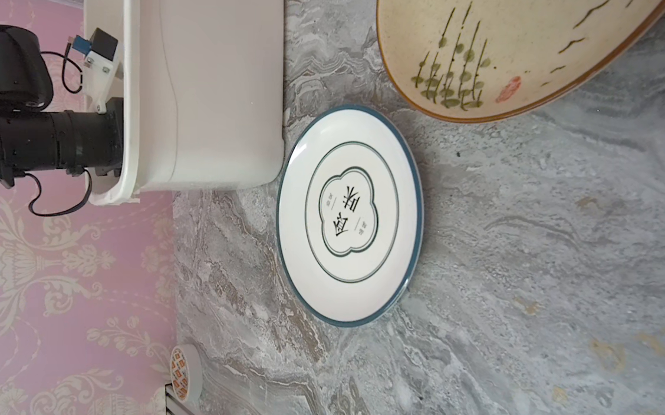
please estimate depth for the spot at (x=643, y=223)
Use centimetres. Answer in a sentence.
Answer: In camera coordinates, the spot at (x=643, y=223) has a depth of 22.8 centimeters.
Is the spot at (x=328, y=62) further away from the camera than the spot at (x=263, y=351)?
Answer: No
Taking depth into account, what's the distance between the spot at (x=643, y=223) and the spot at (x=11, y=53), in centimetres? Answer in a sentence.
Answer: The segment joining the spot at (x=643, y=223) and the spot at (x=11, y=53) has a length of 48.3 centimeters.
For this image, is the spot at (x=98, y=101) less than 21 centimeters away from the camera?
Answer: No
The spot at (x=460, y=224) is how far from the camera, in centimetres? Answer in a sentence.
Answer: The spot at (x=460, y=224) has a depth from the camera of 29.8 centimeters.
